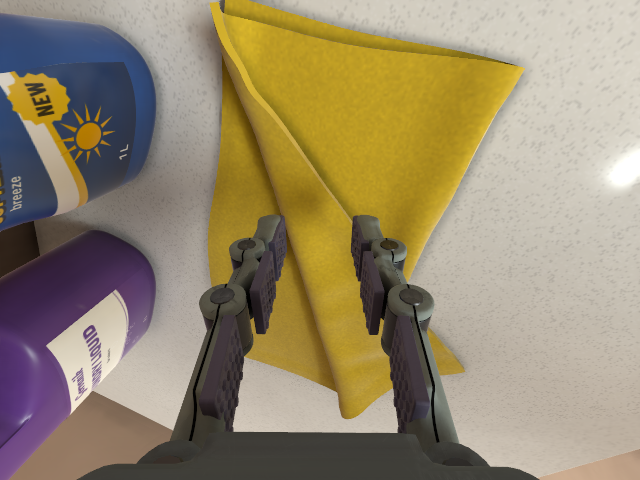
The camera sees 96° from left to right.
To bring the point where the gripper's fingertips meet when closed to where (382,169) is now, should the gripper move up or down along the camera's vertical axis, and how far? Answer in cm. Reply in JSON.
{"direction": "up", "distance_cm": 5.0}

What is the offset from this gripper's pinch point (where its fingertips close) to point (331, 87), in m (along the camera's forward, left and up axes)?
(0.022, -0.007, 0.091)

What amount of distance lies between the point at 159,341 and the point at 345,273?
28.9cm

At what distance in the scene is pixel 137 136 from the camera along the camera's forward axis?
0.639ft

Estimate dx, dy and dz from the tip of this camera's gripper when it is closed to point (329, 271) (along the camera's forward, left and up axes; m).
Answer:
(0.079, -0.008, -0.018)

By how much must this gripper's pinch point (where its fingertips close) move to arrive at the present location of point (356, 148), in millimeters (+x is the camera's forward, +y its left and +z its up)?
(36, -23, 62)

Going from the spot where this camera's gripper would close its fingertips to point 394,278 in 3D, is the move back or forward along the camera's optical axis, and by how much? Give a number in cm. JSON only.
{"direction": "back", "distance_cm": 3.4}

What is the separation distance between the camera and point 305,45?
0.153 metres

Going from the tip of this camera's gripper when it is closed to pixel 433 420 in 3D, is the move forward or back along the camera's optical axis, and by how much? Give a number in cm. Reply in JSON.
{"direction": "back", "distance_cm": 7.2}

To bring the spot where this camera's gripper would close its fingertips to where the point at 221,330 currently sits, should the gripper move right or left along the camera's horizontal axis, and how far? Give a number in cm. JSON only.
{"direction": "left", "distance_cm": 2.8}

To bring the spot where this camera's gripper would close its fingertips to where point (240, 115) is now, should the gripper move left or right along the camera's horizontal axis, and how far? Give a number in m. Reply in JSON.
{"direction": "left", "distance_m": 0.051}

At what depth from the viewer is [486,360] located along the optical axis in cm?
25.4

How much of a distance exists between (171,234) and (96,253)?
0.211 feet

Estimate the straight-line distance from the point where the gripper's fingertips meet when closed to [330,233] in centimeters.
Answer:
6.4

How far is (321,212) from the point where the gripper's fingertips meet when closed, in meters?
0.059

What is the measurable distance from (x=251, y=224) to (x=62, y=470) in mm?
572

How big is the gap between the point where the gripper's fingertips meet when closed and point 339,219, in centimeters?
6.0

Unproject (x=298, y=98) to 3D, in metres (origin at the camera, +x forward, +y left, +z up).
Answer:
(0.169, 0.013, 0.083)

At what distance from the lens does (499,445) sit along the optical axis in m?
0.314

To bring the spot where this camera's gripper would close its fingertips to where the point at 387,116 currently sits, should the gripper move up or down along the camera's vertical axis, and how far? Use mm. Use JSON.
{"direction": "up", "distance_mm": 76}
